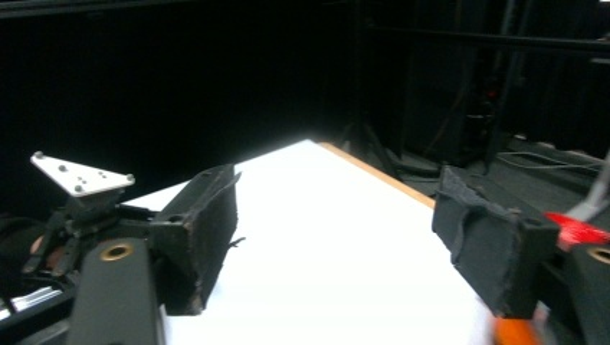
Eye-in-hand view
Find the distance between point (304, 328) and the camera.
14.5 inches.
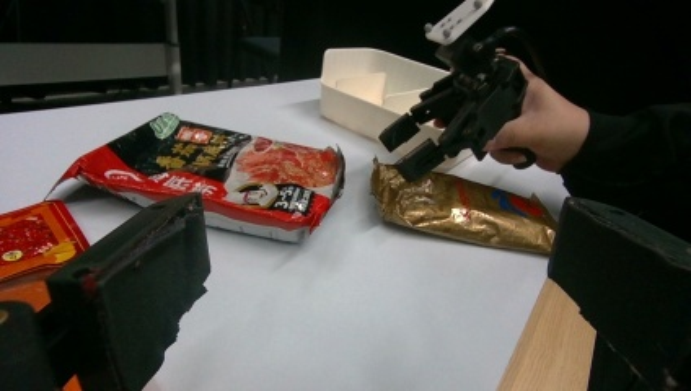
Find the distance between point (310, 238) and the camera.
11.3 inches.
